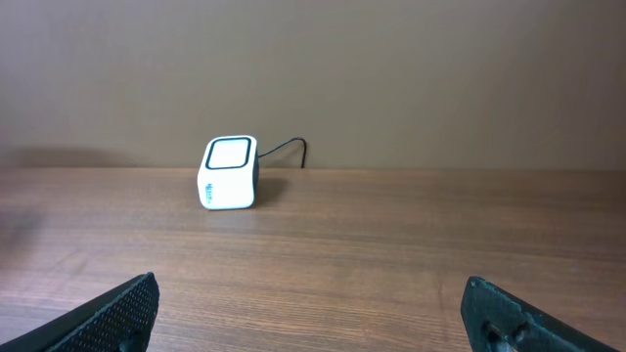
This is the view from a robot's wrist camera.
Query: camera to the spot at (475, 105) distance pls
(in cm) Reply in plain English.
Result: The spot at (475, 105) is at a depth of 54.1cm.
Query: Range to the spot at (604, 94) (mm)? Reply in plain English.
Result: In camera coordinates, the spot at (604, 94) has a depth of 501mm.
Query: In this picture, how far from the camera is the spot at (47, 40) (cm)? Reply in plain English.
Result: The camera sees the spot at (47, 40) at a depth of 62.2cm.
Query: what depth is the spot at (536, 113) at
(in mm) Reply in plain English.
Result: In this image, the depth of the spot at (536, 113) is roughly 530mm.
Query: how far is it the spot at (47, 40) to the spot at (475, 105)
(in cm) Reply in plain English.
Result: The 3D distance between the spot at (47, 40) and the spot at (475, 105) comes to 82.1cm.
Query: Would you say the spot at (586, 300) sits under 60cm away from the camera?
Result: yes
